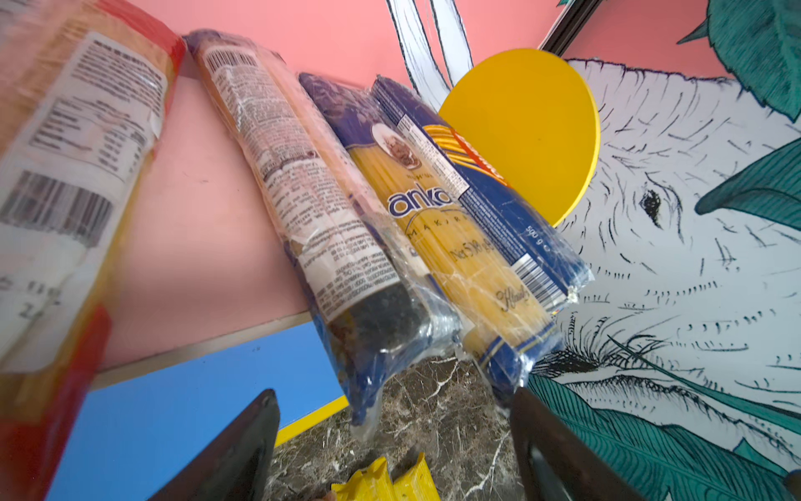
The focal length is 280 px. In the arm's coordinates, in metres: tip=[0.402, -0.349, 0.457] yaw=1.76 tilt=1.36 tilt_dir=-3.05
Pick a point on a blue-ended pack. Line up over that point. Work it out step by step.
Blue-ended pack: pixel (549, 266)
Spot straight below the gripper: (381, 413)
Error right in the picture ≈ 0.123 m
Error up in the picture ≈ 0.107 m
Picture right, in the arm's axes = (cos(yaw), sin(yaw)) = (cos(1.76), sin(1.76)) = (-0.188, 0.982)
Picture up, in the arm's axes = (-sin(yaw), cos(yaw)) = (-0.982, -0.188)
Move = error right × picture right + error up × picture up = 0.123 × (-0.188, 0.982) + 0.107 × (-0.982, -0.188) = (-0.128, 0.101) m
Goal = tip + move = (0.402, -0.349) + (-0.128, 0.101) = (0.274, -0.248) m
Length of the move = √((-0.128)² + 0.101²) = 0.163 m
Lined up already (within 0.02 m)? 0.163 ≥ 0.02, so no
